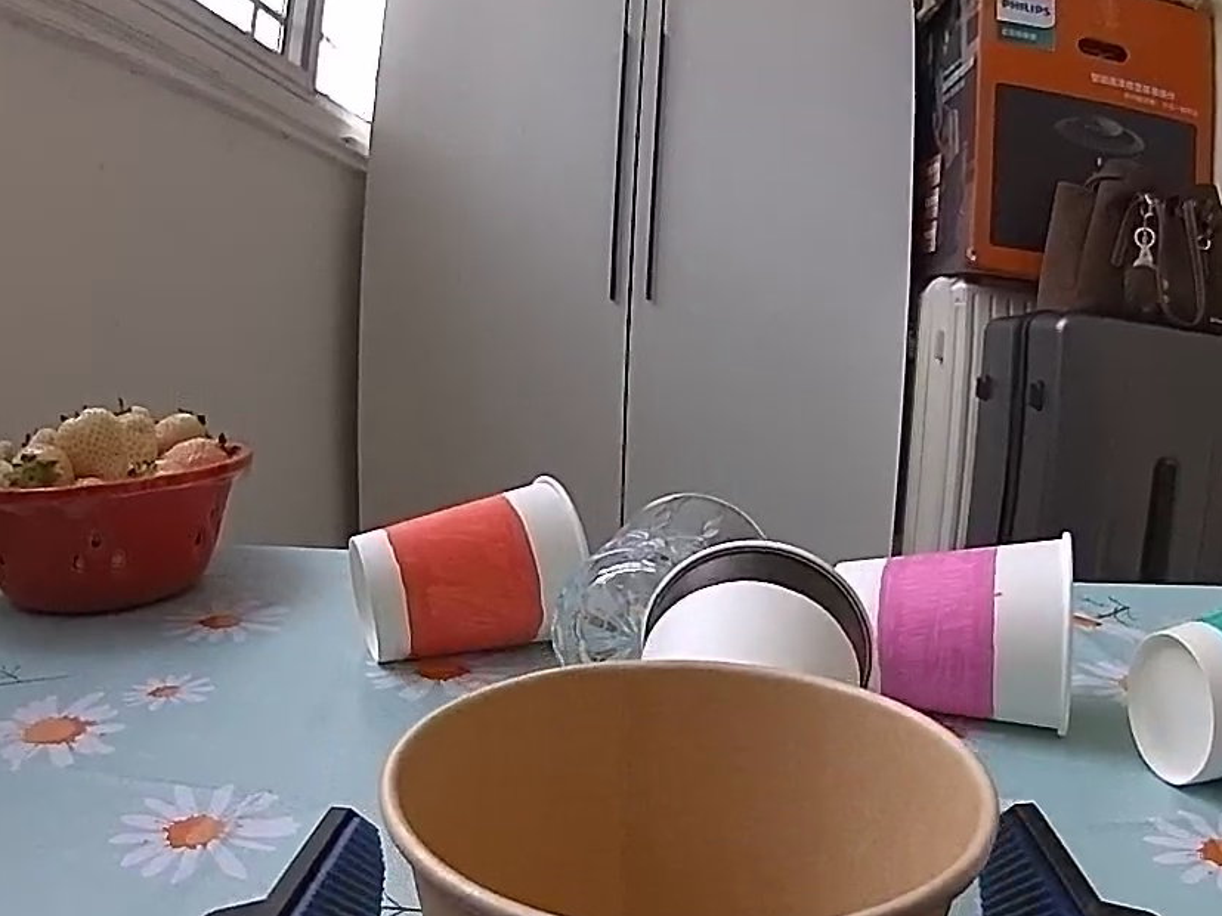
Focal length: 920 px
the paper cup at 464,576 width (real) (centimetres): 6.0
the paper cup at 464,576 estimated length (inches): 3.8
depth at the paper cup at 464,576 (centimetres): 35.6
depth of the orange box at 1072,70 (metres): 1.181
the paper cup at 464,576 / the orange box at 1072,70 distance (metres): 1.344
